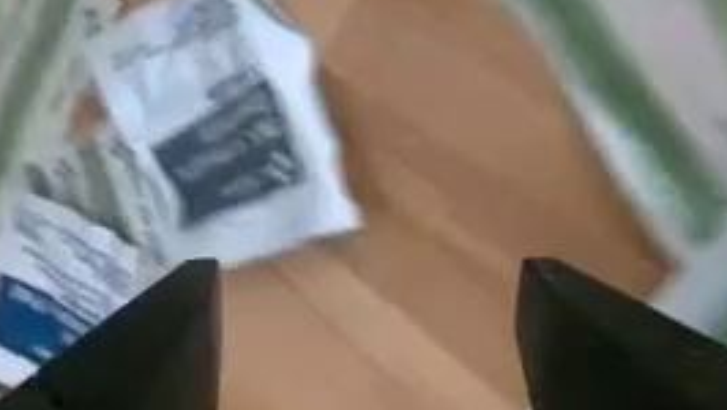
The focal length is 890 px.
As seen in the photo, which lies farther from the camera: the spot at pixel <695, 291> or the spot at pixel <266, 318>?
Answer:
The spot at pixel <266, 318> is more distant.
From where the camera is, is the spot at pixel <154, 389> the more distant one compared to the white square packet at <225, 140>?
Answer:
No
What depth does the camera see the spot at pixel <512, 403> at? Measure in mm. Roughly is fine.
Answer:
150 millimetres or so.
